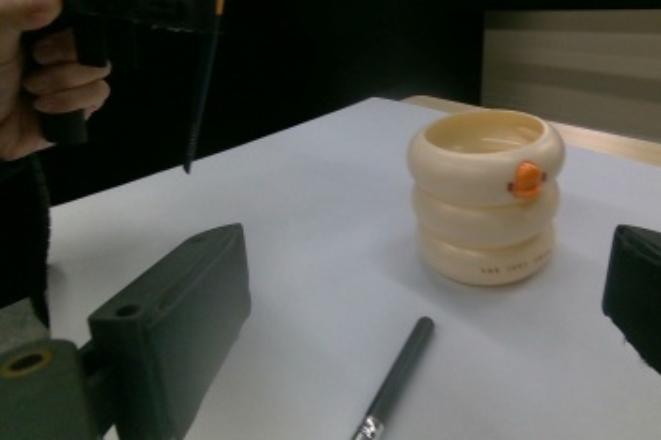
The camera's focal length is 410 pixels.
Input: For my lab report, what is the width of the cream ribbed holder at x=478, y=176? In cm, please. Round it. Leave out the unit.
Output: 10
Input: How far off is the cream ribbed holder at x=478, y=176 from whoever took this picture? In cm, please. Round it. Leave out the unit.
Output: 23
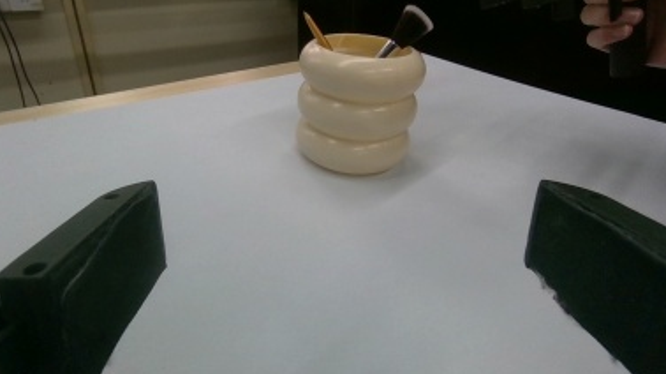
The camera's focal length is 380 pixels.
Input: For my lab report, what is the width of the cream ribbed cup at x=355, y=96? In cm, please. Round it. Leave out the unit.
Output: 10
Input: How far off is the cream ribbed cup at x=355, y=96 from whoever took this picture? In cm, please. Round it. Leave out the unit.
Output: 28
